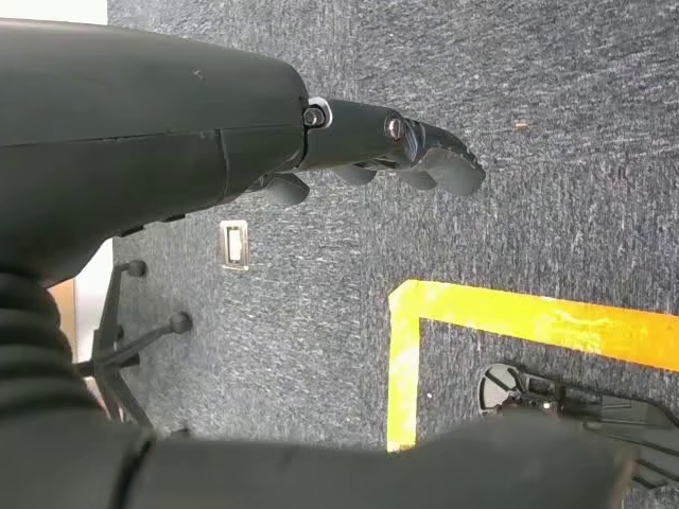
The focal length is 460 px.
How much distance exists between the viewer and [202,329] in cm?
106.2

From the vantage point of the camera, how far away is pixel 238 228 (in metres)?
0.95

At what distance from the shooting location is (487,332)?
573 mm

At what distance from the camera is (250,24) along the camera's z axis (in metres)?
0.87

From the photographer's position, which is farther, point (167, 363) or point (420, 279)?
point (167, 363)

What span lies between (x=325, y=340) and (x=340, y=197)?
244mm

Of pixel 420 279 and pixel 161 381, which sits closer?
pixel 420 279

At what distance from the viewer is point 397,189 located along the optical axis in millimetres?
663

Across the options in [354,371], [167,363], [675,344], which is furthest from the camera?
[167,363]

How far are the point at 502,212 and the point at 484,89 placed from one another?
153 mm

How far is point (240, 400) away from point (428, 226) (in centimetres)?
57.6

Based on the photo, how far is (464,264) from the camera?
595 mm

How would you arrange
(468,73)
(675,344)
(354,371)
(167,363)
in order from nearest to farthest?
(675,344), (468,73), (354,371), (167,363)

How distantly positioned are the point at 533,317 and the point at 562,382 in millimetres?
76

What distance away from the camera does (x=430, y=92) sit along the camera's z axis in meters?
0.61

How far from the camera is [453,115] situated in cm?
59.2

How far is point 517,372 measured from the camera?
0.54m

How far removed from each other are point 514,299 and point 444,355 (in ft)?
0.41

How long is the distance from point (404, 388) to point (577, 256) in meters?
0.30

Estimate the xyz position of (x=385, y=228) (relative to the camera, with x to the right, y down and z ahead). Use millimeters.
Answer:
(69, -39, 685)

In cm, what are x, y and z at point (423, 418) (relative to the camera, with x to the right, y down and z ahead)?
(11.8, 23.0, 64.4)

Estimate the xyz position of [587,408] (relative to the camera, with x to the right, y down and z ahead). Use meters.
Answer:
(0.262, 0.163, 0.484)

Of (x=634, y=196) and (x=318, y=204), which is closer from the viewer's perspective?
(x=634, y=196)
